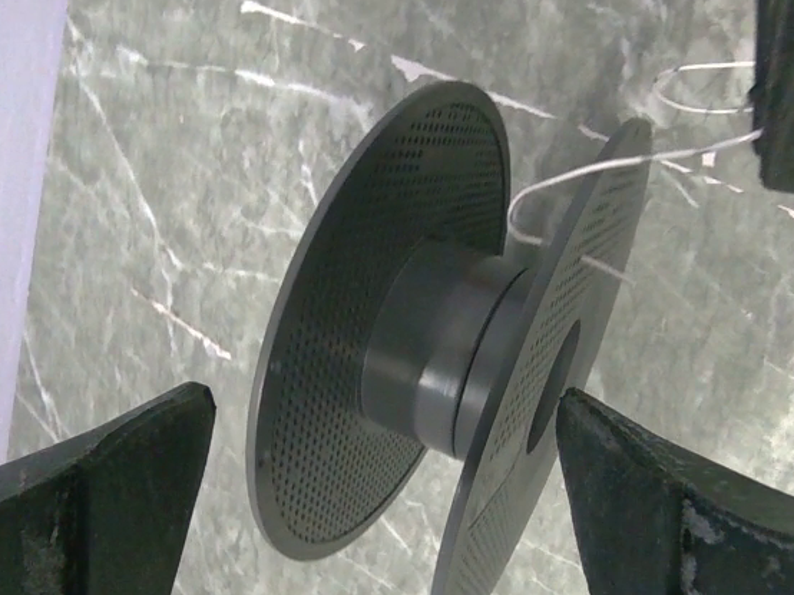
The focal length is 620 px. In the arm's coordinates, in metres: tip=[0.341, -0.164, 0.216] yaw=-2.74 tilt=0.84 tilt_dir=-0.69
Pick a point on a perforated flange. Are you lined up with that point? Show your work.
Perforated flange: at (432, 341)
Going straight down, the gripper lands at: (479, 347)
Gap right in the image ≈ -0.016 m
Gap up in the image ≈ 0.000 m
Image right, in the arm's axes = (cos(yaw), sin(yaw)) = (cos(-2.74), sin(-2.74)) = (-0.920, -0.391)
Image up, in the arm's axes = (-sin(yaw), cos(yaw)) = (0.391, -0.920)
Move = gap right * image right + gap up * image up = -0.016 * (-0.920, -0.391) + 0.000 * (0.391, -0.920) = (0.015, 0.006) m
Target = tip + move = (0.341, -0.164) + (0.015, 0.006) = (0.356, -0.158) m
Distance to move = sqrt(0.015^2 + 0.006^2) = 0.016 m
Lined up (within 0.02 m)? 0.016 < 0.02, so yes
